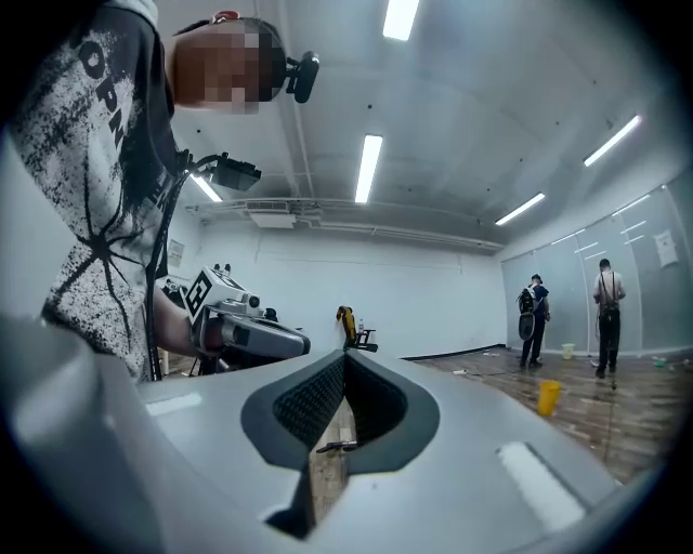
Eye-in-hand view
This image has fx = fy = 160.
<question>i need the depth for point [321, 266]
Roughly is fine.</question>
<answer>The z-distance from the camera to point [321, 266] is 12 ft.</answer>
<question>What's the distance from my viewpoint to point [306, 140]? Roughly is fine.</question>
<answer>The distance from the camera to point [306, 140] is 7 ft.</answer>
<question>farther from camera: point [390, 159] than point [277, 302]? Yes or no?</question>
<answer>No.</answer>
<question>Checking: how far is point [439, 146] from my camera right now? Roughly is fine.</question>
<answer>In this image, the depth of point [439, 146] is roughly 7 ft.</answer>
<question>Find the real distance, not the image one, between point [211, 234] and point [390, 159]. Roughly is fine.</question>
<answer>Measured in 3D, the distance from point [211, 234] to point [390, 159] is 16 ft.</answer>
